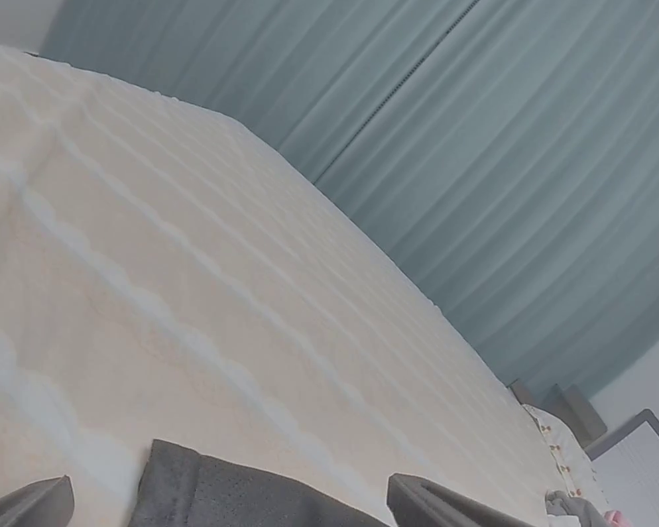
(1) the point at x=104, y=32 further than 0.6 meters from cam
Return a boolean.
Solution: true
(2) How much is the distance from the point at x=506, y=190 to the point at x=104, y=32 (m)?
Solution: 1.94
(3) Now find how far the point at x=355, y=187 is from the point at x=350, y=490. Answer in m.
Solution: 1.31
